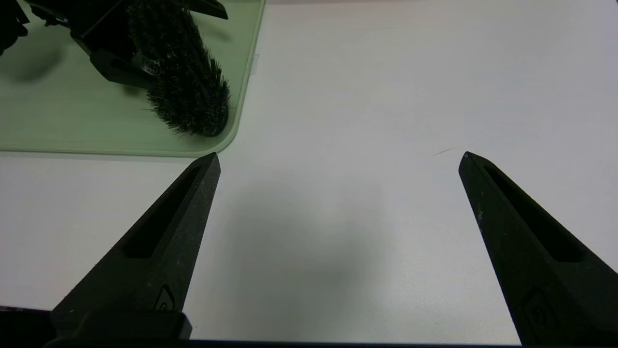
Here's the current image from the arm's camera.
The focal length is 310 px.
In the comparison between the surface at <216, 298> and the surface at <269, 82>, the closer to the camera is the surface at <216, 298>.
The front-to-back separation from the surface at <477, 312> back to the surface at <86, 101> is 0.111 meters.
Between the surface at <580, 262> and the surface at <96, 256>, the one closer to the camera is the surface at <580, 262>.
The distance between the lens and the surface at <564, 135> is 0.290 meters.
The Euclidean distance from the surface at <564, 135> to the surface at <96, 256> measures 0.441 meters.
